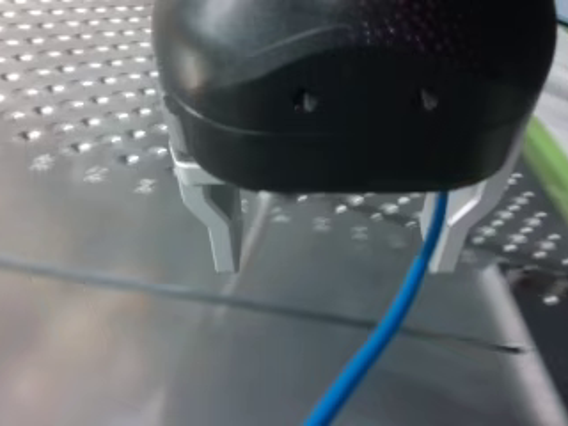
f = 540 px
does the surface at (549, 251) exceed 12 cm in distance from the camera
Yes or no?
Yes

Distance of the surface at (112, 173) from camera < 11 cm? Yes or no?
No

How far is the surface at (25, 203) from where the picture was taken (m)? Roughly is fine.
~0.20 m

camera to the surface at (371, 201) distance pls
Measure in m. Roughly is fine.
~0.28 m

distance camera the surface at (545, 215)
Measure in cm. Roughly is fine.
~33 cm

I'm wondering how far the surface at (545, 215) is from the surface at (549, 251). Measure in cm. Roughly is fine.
~4 cm

